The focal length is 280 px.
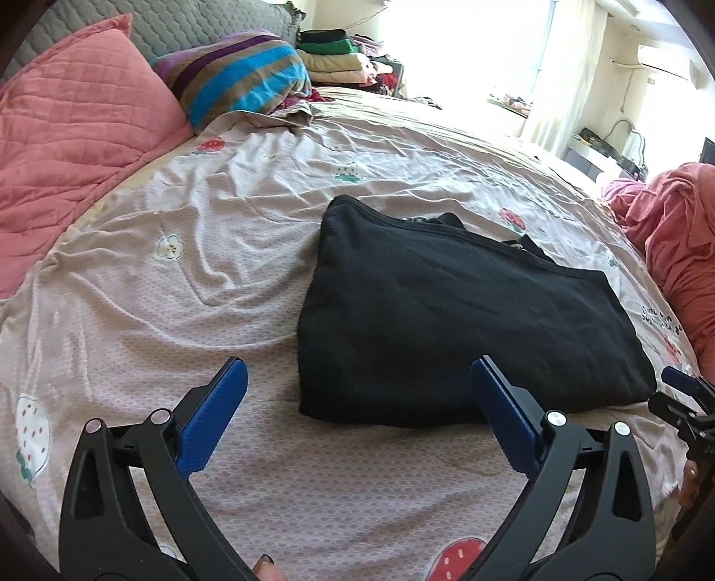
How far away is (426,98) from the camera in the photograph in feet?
6.683

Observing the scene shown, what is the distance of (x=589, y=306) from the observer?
0.820 ft

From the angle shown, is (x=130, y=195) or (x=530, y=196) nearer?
(x=130, y=195)

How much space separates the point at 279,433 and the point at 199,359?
0.069m

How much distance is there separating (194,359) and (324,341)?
8.6 centimetres

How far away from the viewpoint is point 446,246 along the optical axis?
26.9 centimetres

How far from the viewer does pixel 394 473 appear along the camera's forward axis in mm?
124

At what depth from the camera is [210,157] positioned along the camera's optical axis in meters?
0.373

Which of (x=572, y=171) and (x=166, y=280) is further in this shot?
(x=572, y=171)

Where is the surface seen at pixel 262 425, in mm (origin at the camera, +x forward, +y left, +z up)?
(128, 50, -75)

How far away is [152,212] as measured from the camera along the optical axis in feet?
0.767

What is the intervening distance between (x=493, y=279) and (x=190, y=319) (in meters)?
0.268

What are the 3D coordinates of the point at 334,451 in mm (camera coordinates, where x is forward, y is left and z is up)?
(128, 12, -89)

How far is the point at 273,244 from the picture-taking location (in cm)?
25.4

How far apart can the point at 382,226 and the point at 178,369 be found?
217 millimetres

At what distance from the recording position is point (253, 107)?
0.501m

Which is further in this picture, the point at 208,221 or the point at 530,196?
the point at 530,196

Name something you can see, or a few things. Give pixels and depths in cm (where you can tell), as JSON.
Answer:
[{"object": "striped pillow", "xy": [241, 76], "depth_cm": 47.6}, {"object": "pink quilted pillow", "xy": [76, 134]}, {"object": "pink blanket", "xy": [675, 242]}]
